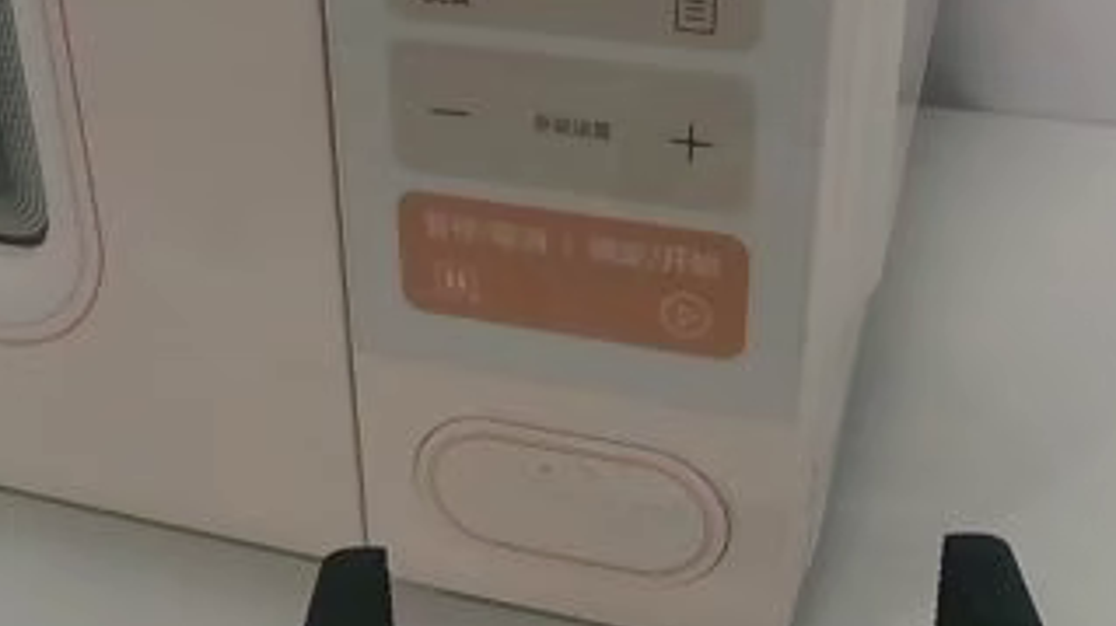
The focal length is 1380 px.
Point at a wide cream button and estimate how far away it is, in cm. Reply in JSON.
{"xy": [575, 501], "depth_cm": 24.7}
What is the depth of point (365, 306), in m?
0.241
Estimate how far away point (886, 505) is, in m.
0.313
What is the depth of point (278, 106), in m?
0.229
